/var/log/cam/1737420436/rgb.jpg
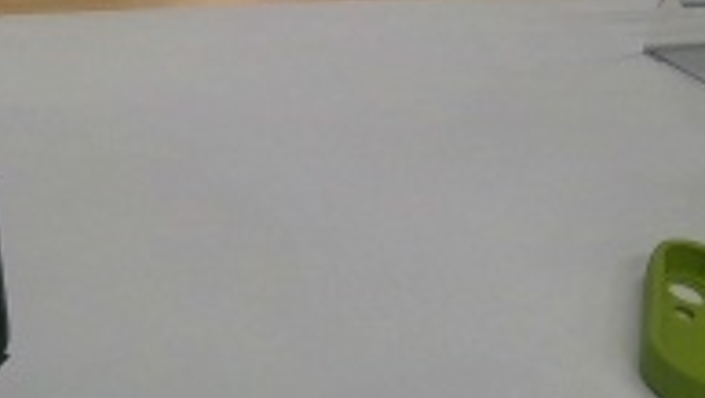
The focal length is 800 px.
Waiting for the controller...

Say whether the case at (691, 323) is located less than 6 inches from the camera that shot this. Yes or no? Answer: no
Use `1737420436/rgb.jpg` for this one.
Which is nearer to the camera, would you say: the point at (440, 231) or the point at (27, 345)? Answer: the point at (27, 345)
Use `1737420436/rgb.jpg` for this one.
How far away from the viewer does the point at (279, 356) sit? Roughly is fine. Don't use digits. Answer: nine inches
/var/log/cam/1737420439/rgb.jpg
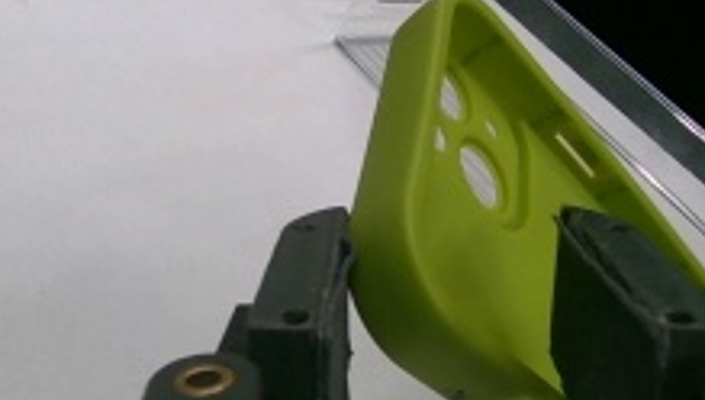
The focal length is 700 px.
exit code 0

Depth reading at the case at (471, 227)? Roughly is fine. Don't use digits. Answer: six inches
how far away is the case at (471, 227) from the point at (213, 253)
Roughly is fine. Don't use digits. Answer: five inches
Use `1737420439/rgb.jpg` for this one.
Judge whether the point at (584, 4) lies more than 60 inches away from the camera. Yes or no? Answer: no
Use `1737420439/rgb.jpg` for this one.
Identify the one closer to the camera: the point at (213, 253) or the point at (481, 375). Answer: the point at (481, 375)
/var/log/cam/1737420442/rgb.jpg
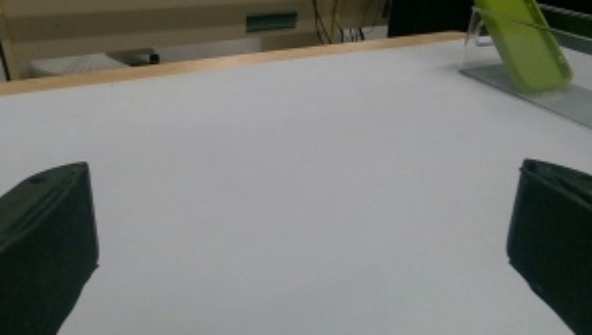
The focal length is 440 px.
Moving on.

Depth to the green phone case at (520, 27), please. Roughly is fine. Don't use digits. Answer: eighteen inches
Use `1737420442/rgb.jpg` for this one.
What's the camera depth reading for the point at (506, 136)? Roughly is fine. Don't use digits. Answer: fifteen inches
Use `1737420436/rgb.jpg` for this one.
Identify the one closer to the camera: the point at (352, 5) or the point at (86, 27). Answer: the point at (86, 27)
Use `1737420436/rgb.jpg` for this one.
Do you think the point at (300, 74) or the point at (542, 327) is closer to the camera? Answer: the point at (542, 327)
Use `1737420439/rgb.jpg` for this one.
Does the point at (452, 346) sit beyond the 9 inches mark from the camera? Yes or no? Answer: no
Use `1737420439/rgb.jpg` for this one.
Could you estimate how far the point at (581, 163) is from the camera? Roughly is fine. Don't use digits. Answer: eight inches
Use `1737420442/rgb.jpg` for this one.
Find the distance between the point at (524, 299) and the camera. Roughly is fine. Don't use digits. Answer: nine inches
